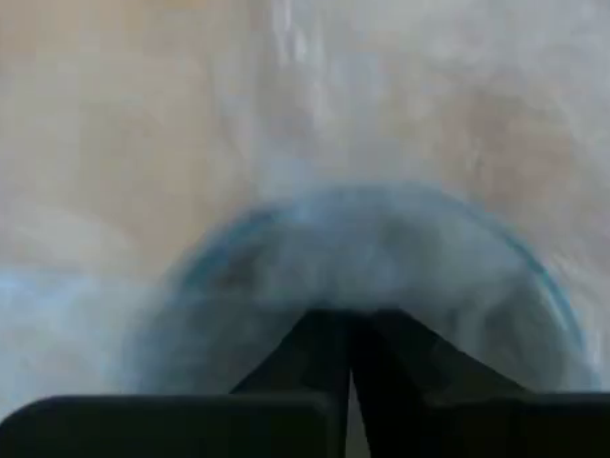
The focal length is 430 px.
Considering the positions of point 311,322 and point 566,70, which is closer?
point 311,322

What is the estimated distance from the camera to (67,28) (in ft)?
0.568

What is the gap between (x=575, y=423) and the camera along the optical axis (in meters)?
0.034

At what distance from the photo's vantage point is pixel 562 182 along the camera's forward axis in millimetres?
183

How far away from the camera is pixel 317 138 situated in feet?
0.586

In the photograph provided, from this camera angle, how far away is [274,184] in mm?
179

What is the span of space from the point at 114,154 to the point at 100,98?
0.023 m

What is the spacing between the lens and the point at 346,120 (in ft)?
0.587

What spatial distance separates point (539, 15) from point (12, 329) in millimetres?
255

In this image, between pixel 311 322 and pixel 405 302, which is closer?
pixel 311 322

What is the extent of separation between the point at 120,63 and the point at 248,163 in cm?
6.5

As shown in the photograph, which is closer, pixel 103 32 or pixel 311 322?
pixel 311 322

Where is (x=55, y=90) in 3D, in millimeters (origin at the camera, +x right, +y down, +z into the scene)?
(-100, -55, 174)

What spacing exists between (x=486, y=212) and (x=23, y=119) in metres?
0.194

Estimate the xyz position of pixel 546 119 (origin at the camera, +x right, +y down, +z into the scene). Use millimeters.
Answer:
(103, -47, 182)

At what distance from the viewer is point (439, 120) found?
18.0 centimetres

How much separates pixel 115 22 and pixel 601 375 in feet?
0.835

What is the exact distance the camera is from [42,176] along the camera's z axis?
17.5cm

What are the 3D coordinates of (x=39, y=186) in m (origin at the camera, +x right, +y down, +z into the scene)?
(-0.107, -0.017, 0.175)

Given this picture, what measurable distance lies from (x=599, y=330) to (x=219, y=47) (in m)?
0.203

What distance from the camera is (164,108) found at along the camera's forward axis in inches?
6.92
